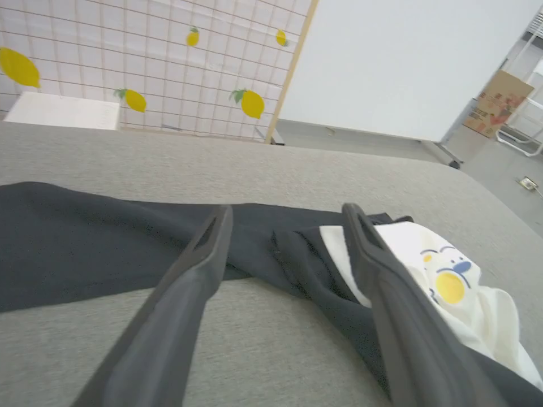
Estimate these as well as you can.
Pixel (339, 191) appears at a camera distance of 37 centimeters.
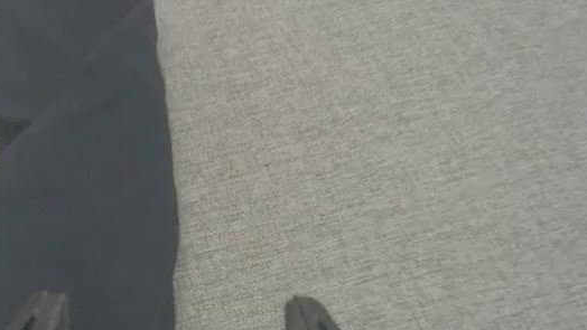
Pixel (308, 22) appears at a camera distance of 22 centimeters.
